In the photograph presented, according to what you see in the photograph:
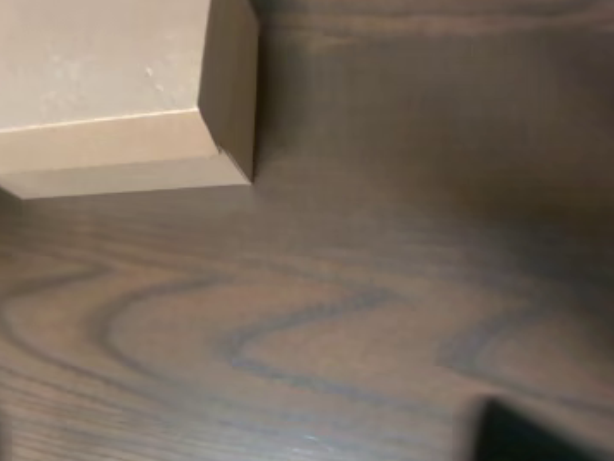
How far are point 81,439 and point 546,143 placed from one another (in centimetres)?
35.2

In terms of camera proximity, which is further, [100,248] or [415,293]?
[100,248]

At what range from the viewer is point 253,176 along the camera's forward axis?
1.281 feet

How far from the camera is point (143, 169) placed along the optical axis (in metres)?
0.36

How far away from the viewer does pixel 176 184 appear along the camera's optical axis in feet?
1.28

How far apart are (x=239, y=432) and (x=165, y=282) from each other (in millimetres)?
111

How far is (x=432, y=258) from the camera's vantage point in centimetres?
35.3

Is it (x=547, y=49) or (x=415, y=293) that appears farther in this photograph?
(x=547, y=49)

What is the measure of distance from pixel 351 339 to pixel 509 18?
0.780ft

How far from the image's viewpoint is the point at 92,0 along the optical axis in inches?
12.89

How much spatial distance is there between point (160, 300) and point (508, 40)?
0.29 meters

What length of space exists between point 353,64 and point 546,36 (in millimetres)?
122

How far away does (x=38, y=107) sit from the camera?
0.991ft

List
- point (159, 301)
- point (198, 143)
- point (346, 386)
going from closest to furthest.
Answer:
point (198, 143)
point (346, 386)
point (159, 301)

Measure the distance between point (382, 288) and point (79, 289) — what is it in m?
0.21

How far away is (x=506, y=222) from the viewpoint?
1.154 ft

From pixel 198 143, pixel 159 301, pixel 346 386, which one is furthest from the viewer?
pixel 159 301

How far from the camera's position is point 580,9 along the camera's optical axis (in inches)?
15.15

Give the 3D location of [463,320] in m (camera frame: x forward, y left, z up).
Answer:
(0.339, -0.089, -0.052)

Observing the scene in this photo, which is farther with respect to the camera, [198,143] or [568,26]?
[568,26]

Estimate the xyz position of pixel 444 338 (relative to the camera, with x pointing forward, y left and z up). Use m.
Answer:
(0.338, -0.078, -0.062)

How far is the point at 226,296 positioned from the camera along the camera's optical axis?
0.37 m

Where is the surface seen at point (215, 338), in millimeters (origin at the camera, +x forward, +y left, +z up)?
(360, 60, -70)
